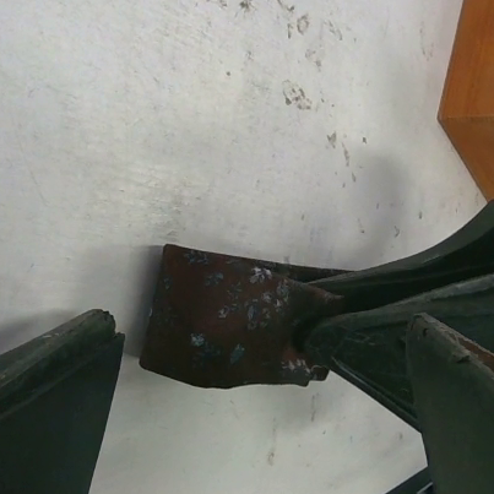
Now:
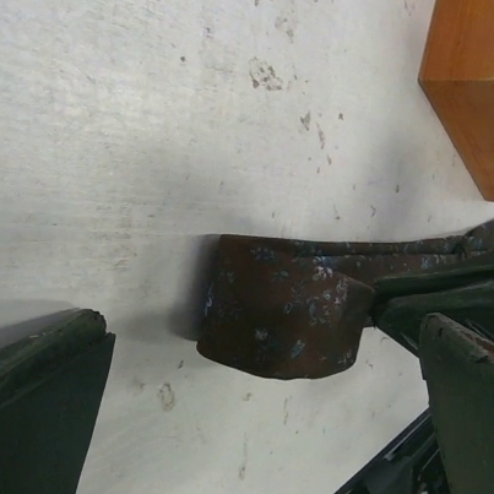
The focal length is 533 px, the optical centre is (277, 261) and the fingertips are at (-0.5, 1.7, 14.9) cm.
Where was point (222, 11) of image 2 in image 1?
[261, 39]
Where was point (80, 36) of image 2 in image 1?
[150, 46]
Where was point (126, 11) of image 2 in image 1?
[185, 31]
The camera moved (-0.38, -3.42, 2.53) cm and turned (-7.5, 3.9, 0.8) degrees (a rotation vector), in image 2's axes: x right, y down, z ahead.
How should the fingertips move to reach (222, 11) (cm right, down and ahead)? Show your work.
Same point in image 1: (261, 39)
Lens distortion: small
Corrected for the turn = (261, 39) rotated by (7.5, -3.9, -0.8) degrees = (218, -49)
Shift in y = -49 - 11 = -60 px
Pixels from centre = -49 - 261 = -310 px
Depth = (focal length · move down - pixels from centre · move ahead) / shift = (533 · (-3.42) - (-310) · 2.53) / (-60) = (-1822.86 - (-784.3)) / (-60) = -1038.56 / (-60) = 17.3 cm
Right of the camera = (x - centre x) · depth / focal length = (222 - 277) · 17.3 / 533 = -1.8 cm
Down from the camera = (y - centre y) · depth / focal length = (11 - 261) · 17.3 / 533 = -8.1 cm
Offset = (right, down, depth) - fingertips = (-1.8, -8.1, 17.3) - (-0.5, 1.7, 14.9) = (-1.3, -9.8, 2.4) cm
If I closed now, would that point be between the fingertips? no
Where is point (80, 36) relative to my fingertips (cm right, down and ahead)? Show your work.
Same point in image 1: (150, 46)
Lens distortion: small
Corrected for the turn = (150, 46) rotated by (7.5, -3.9, -0.8) degrees = (97, -43)
Shift in y = -43 - 36 = -79 px
Pixels from centre = -43 - 261 = -304 px
Depth = (focal length · move down - pixels from centre · move ahead) / shift = (533 · (-3.42) - (-304) · 2.53) / (-79) = (-1822.86 - (-769.12)) / (-79) = -1053.74 / (-79) = 13.3 cm
Right of the camera = (x - centre x) · depth / focal length = (80 - 277) · 13.3 / 533 = -4.9 cm
Down from the camera = (y - centre y) · depth / focal length = (36 - 261) · 13.3 / 533 = -5.6 cm
Offset = (right, down, depth) - fingertips = (-4.9, -5.6, 13.3) - (-0.5, 1.7, 14.9) = (-4.4, -7.3, -1.6) cm
If I closed now, would that point be between the fingertips? no
